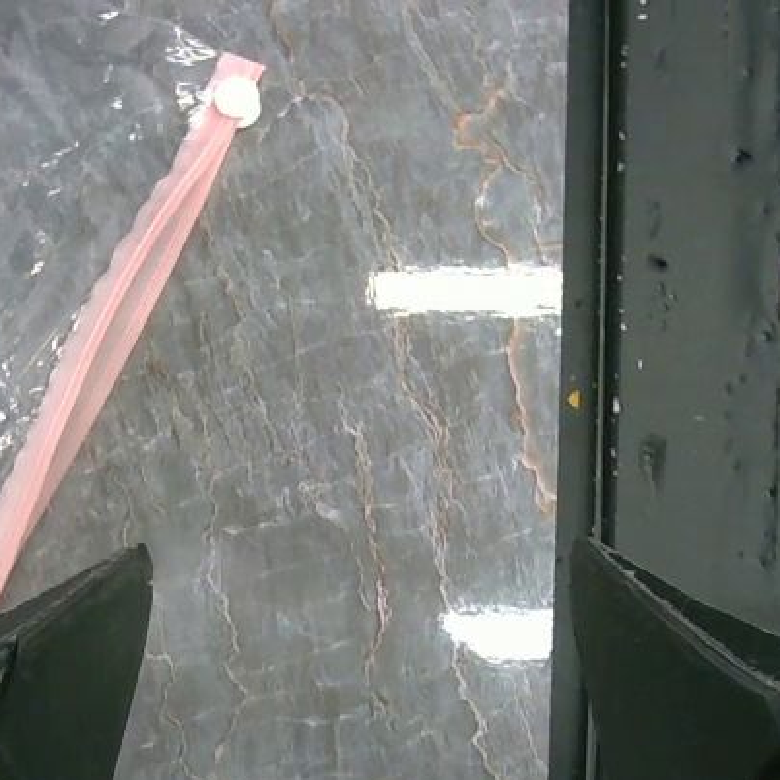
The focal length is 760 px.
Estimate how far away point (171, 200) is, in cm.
28.4
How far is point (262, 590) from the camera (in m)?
0.284
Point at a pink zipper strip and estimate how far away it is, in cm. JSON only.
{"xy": [111, 321], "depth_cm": 28.3}
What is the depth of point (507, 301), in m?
0.285
